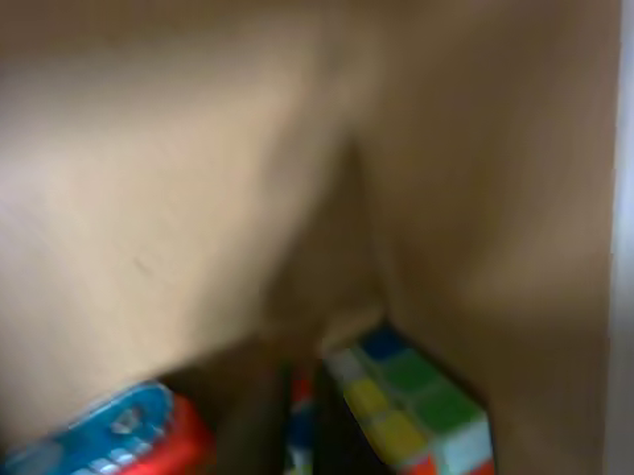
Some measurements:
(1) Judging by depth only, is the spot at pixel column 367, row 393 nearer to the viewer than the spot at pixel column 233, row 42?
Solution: no
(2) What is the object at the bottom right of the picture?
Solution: A multicoloured puzzle cube
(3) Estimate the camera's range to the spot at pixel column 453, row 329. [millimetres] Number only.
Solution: 139
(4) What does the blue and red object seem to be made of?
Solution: It seems to be made of shiny plastic or metal.
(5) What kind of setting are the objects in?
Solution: They seem to be in the corner of a brown cardboard box.
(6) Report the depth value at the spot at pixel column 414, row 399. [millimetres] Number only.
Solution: 144
